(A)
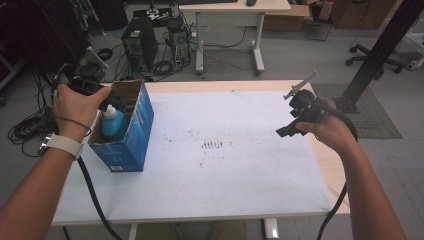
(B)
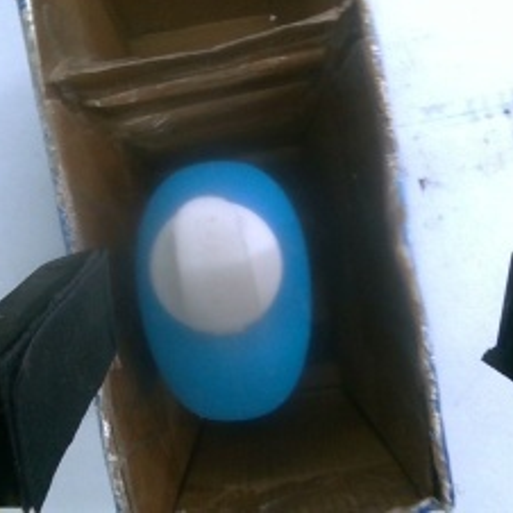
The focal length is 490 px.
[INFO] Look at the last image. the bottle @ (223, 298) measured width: 0.05 metres
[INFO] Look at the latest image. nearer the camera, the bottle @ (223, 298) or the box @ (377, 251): The bottle
